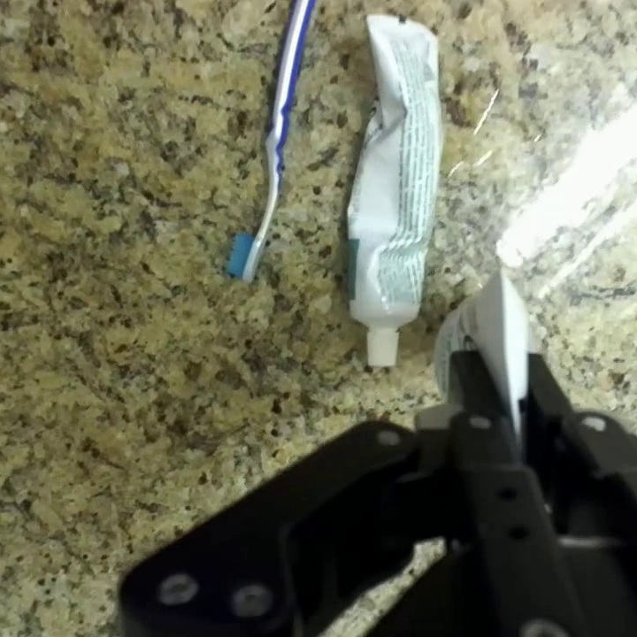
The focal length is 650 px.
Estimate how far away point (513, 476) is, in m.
0.102
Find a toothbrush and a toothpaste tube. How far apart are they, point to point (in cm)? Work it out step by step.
Toothbrush: at (249, 244), depth ~ 34.3 cm
Toothpaste tube: at (398, 166), depth ~ 31.2 cm
Gap across the image ~ 8.5 cm
Depth gap = 34.3 - 31.2 = 3.1 cm
Straight-line distance = sqrt(gap across the image**2 + depth gap**2) = sqrt(8.5**2 + 3.1**2) = 9.0 cm
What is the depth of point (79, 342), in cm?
37.0
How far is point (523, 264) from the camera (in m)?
0.349
